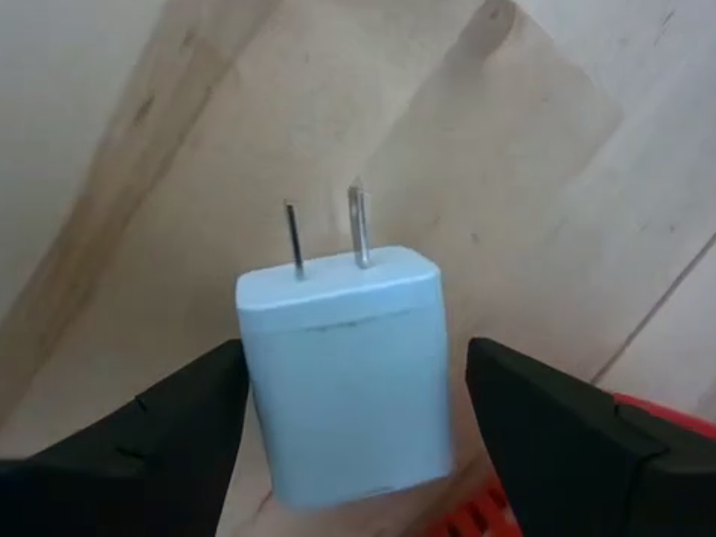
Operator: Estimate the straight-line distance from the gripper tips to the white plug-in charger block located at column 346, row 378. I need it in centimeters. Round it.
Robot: 2cm
